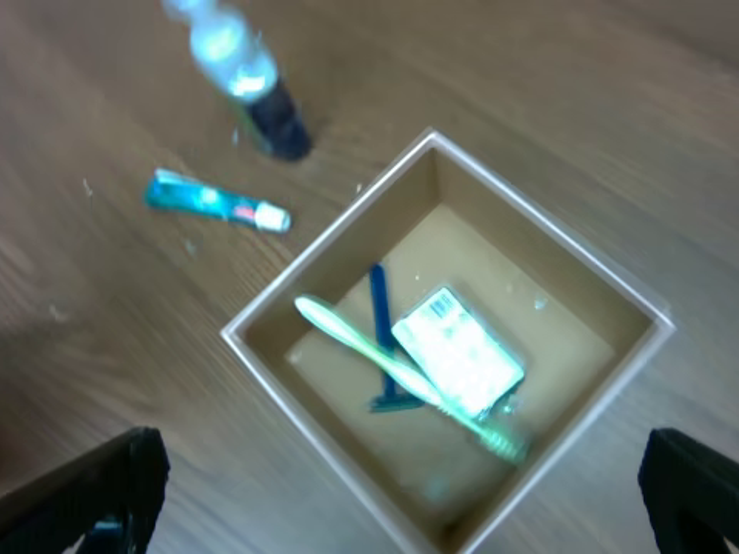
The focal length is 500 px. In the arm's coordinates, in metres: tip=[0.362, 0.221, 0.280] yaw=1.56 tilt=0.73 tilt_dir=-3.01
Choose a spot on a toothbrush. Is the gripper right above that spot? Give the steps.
Toothbrush: at (333, 325)
Where the gripper would land: (446, 435)
Error right in the picture ≈ -0.073 m
Error up in the picture ≈ 0.072 m
Picture right, in the arm's axes = (cos(yaw), sin(yaw)) = (cos(1.56), sin(1.56)) = (0.011, 1.000)
Picture up, in the arm's axes = (-sin(yaw), cos(yaw)) = (-1.000, 0.011)
Move = error right × picture right + error up × picture up = -0.073 × (0.011, 1.000) + 0.072 × (-1.000, 0.011) = (-0.073, -0.072) m
New position = tip + move = (0.362, 0.221) + (-0.073, -0.072) = (0.289, 0.149) m
Distance to move = √((-0.073)² + (-0.072)²) = 0.103 m
Lined up (within 0.02 m)? 0.103 ≥ 0.02, so no
